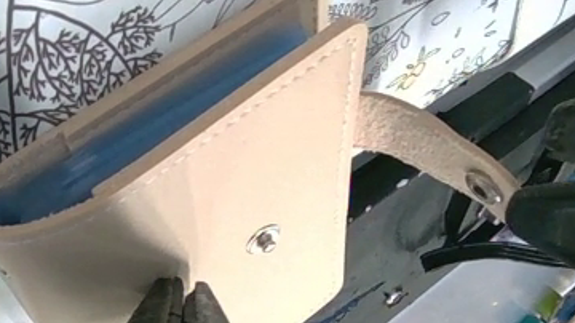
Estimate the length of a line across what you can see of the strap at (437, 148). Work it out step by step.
Real span: about 1.2 cm
Edge pixels: (425, 172), (448, 127)
Apparent span = sqrt((448 - 425)^2 + (172 - 127)^2) = 51 px
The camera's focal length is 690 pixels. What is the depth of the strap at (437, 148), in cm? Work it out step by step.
Distance from the camera = focal length * real span / apparent span = 690 * 1.2 / 51 = 16.2 cm
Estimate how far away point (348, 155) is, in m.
0.154
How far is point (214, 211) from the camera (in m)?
0.135
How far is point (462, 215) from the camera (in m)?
0.275
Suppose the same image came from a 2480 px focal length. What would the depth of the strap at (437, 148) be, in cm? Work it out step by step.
Distance from the camera = focal length * real span / apparent span = 2480 * 1.2 / 51 = 58.4 cm
